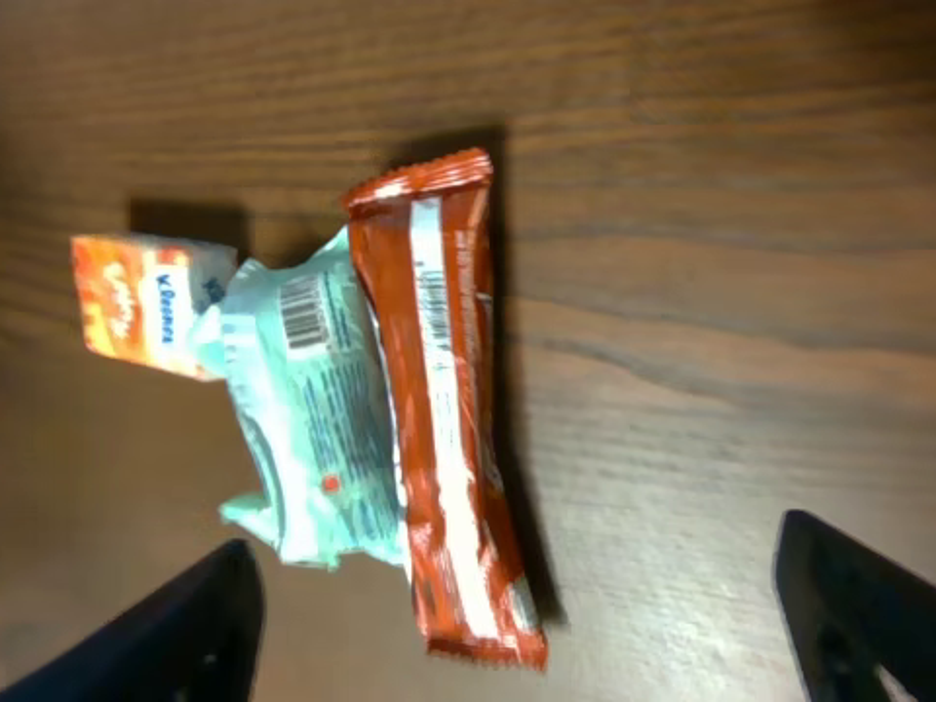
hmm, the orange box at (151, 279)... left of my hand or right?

Left, I think.

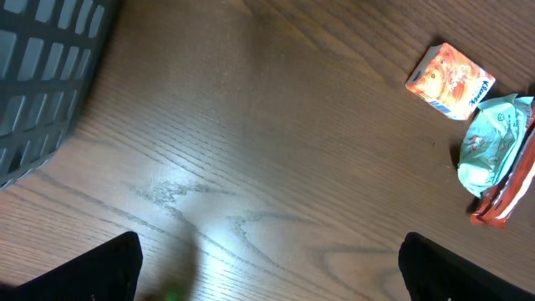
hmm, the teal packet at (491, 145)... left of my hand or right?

Right, I think.

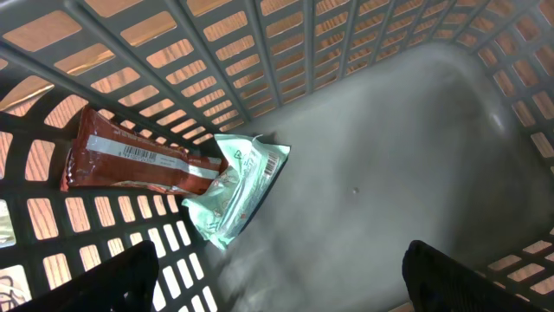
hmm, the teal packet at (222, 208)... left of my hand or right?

Left, I think.

